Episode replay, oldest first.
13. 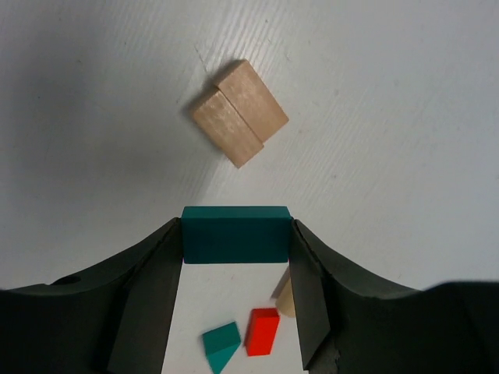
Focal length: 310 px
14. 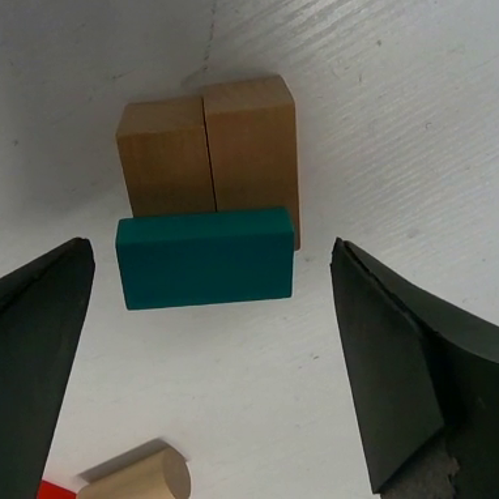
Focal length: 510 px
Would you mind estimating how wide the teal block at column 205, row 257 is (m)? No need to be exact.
0.03
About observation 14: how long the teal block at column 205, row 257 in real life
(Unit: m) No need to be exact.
0.05
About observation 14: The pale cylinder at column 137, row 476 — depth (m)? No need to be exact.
0.23
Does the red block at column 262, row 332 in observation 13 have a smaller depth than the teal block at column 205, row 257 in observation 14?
no
